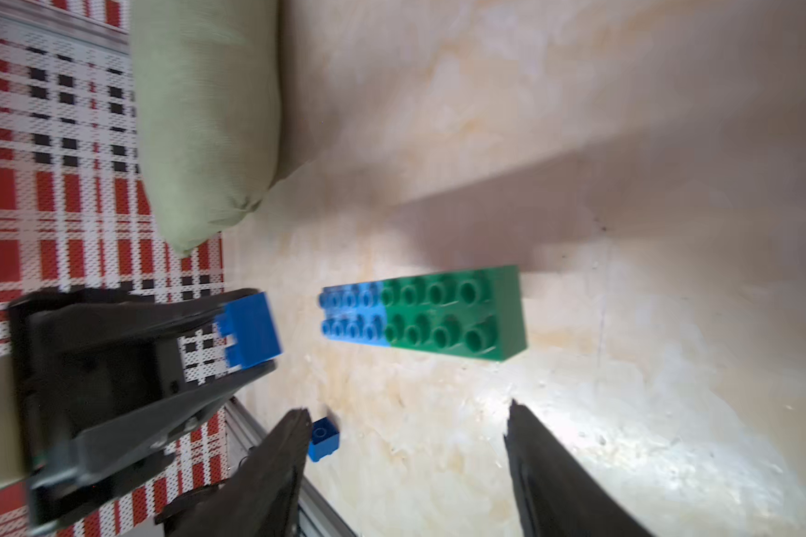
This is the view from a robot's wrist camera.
> Gripper needs to face the green brick @ column 457, row 314. What's the shift across and up/down? No need to be exact.
2 centimeters to the right; 1 centimeter up
> Looking down the gripper's axis, how far ahead of the tips is the green brick @ column 457, row 314? No need to be exact.
4 centimeters
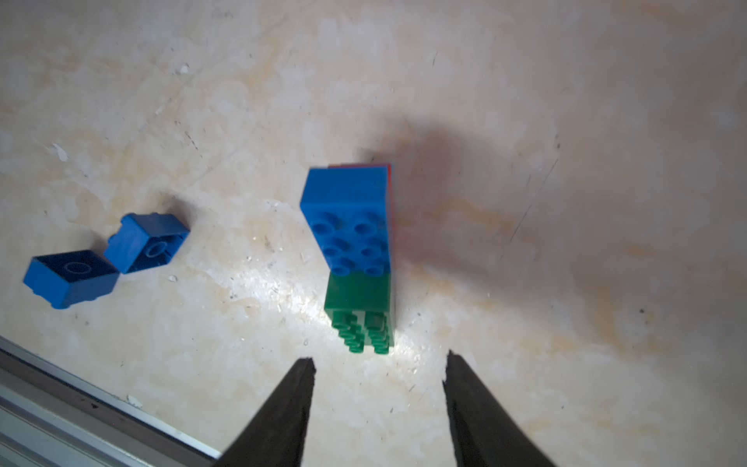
> Looking down the gripper's axis, how far ahead of the tips is the green brick @ column 359, row 308? No need to be exact.
3 centimeters
